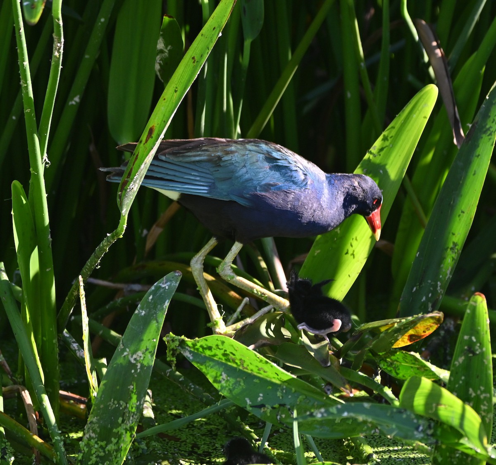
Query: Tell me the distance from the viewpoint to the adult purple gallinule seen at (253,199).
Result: 79.2cm.
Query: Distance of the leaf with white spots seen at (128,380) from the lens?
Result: The depth is 63.3cm.
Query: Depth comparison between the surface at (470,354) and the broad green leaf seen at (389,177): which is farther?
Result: Farther: the broad green leaf seen at (389,177)
